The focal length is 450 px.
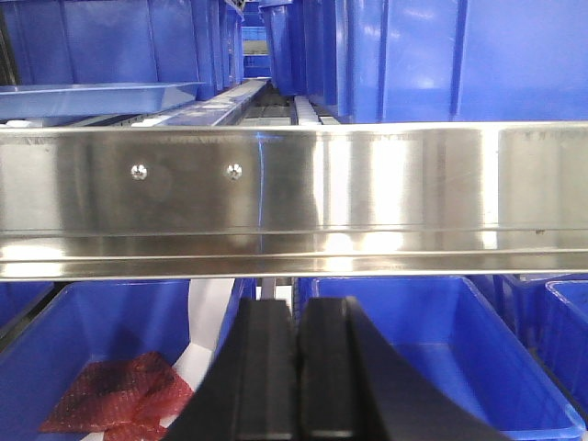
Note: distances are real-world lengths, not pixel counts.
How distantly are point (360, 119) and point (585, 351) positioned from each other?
484 millimetres

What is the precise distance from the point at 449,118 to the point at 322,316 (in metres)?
0.281

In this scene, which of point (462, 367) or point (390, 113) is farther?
point (462, 367)

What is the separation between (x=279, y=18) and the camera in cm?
105.3

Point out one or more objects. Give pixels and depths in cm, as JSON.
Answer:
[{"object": "shiny shelf lip", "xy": [294, 197], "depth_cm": 27.7}]

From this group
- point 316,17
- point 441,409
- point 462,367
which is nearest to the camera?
point 441,409

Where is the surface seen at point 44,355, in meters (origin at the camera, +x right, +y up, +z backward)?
(-0.427, -0.259, -0.792)

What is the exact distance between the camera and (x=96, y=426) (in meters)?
0.759

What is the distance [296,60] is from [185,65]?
0.412 metres

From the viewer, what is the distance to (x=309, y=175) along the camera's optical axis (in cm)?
27.5

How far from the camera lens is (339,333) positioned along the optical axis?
99 millimetres

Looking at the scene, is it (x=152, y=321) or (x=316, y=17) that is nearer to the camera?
(x=316, y=17)

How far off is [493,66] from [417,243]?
0.151 metres

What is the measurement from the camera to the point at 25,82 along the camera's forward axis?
0.754m

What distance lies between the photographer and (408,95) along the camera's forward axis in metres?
0.343

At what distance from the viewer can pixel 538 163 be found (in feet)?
0.908

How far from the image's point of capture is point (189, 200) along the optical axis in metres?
0.278

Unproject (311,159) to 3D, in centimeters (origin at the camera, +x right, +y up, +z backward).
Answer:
(1.2, 2.8, -27.3)
